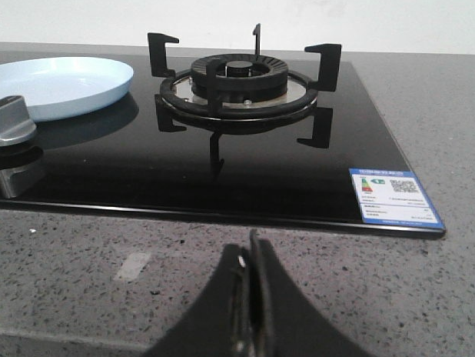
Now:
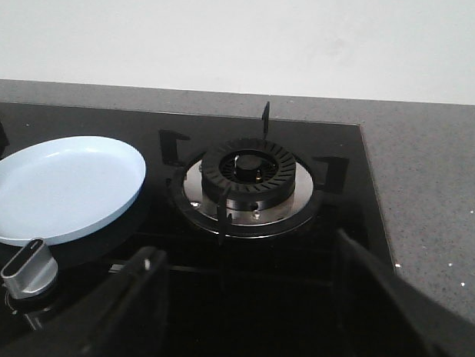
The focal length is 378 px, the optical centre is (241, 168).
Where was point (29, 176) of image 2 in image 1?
[13, 84]
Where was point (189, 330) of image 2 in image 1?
[177, 172]
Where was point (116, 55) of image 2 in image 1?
[108, 11]
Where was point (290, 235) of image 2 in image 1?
[283, 119]
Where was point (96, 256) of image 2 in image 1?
[79, 131]
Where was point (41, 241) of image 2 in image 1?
[18, 97]
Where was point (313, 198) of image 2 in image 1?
[306, 94]
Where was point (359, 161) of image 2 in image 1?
[351, 81]
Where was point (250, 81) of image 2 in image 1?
[240, 36]
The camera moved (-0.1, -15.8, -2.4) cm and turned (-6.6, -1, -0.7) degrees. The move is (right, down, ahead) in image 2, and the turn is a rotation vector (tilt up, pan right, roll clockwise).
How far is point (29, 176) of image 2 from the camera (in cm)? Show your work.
Match in image 1: (13, 84)
Lens distortion: small
Without the rotation = (13, 84) rotated by (6.6, 1, 0.7) degrees = (16, 35)
Disparity in y = 35 − 176 = -141 px
Pixels from centre = 35 − 168 = -133 px
Depth = (focal length × move down − pixels from centre × move ahead) ÷ disparity = (378 × (-15.8) − (-133) × (-2.4)) ÷ (-141) = (-5972.4 − 319.2) ÷ (-141) = -6291.6 ÷ (-141) = 44.6 cm
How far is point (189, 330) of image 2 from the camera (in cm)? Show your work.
Match in image 1: (177, 172)
Lens distortion: small
Without the rotation = (177, 172) rotated by (6.6, 1, 0.7) degrees = (184, 128)
Disparity in y = 128 − 330 = -202 px
Pixels from centre = 128 − 168 = -40 px
Depth = (focal length × move down − pixels from centre × move ahead) ÷ disparity = (378 × (-15.8) − (-40) × (-2.4)) ÷ (-202) = (-5972.4 − 96) ÷ (-202) = -6068.4 ÷ (-202) = 30.0 cm
